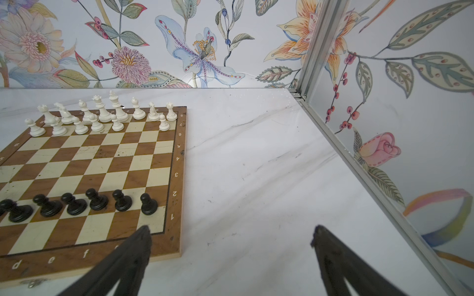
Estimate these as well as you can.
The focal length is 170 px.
If you ran np.fliplr on the photo, which side would the board at (132, 159) appear on, left or right?
[A] right
[B] left
Answer: A
Relative to the gripper in the camera image, which side does the white plastic pawn at (117, 126) leave unoccupied, left or right?
[A] right
[B] left
Answer: A
If you kept only the pixel columns with index above width / 2, would the part of the board at (132, 159) still be visible?
[A] yes
[B] no
Answer: B
